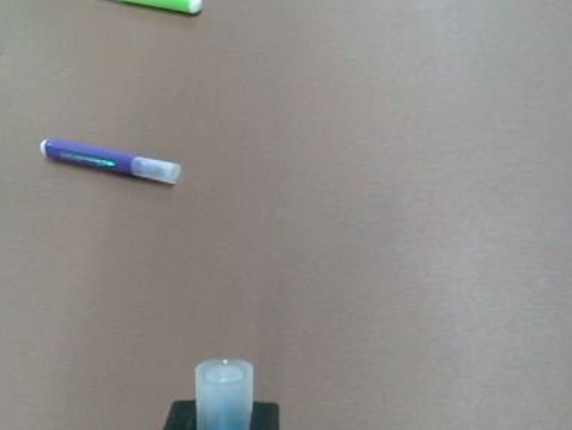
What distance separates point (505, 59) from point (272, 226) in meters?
0.210

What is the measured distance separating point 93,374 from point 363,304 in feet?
0.572

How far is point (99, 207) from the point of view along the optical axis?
42.6 cm

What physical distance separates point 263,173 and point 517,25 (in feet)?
0.729

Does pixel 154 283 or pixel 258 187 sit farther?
pixel 258 187

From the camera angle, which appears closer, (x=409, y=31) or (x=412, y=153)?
(x=412, y=153)

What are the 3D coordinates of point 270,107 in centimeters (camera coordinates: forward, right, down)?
(44.4, -1.2, -8.3)

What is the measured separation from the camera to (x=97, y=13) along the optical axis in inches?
22.38

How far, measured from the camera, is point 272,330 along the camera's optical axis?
341 mm

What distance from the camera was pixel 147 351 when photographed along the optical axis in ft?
1.152

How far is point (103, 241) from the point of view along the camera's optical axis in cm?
40.7

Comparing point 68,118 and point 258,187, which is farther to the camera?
point 68,118

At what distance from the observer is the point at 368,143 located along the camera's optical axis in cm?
40.4

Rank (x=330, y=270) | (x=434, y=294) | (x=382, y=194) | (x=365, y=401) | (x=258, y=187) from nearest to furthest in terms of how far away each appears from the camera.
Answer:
1. (x=365, y=401)
2. (x=434, y=294)
3. (x=330, y=270)
4. (x=382, y=194)
5. (x=258, y=187)

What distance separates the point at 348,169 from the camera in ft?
1.294

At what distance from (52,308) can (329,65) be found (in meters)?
0.278

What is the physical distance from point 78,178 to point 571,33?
1.268 ft

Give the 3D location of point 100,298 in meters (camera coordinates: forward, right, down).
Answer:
(0.381, -0.126, 0.057)

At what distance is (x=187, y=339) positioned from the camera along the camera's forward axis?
35.0cm

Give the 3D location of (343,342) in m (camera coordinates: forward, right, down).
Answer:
(0.328, 0.033, 0.074)

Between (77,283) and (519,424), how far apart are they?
11.44 inches

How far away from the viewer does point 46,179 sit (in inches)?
17.94

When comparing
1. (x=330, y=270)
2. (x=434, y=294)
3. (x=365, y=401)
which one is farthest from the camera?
(x=330, y=270)
